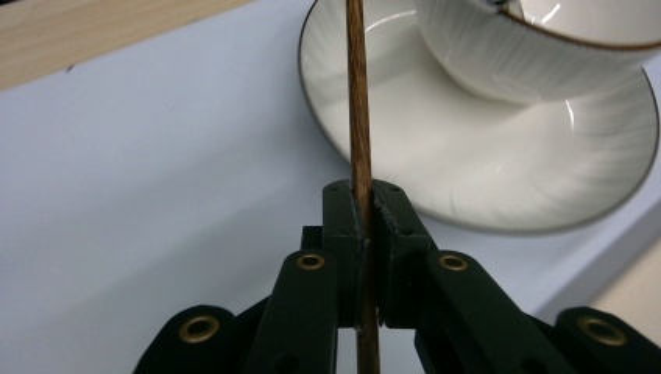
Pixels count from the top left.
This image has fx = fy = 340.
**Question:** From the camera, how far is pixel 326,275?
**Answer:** That's 6.7 centimetres.

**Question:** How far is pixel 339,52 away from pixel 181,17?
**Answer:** ~10.8 centimetres

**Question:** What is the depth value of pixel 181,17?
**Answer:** Around 21.5 centimetres.

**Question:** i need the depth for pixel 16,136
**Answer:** Roughly 16.9 centimetres from the viewpoint.

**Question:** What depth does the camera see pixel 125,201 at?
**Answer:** Pixel 125,201 sits about 16.0 centimetres away.

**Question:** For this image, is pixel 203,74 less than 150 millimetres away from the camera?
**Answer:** Nope

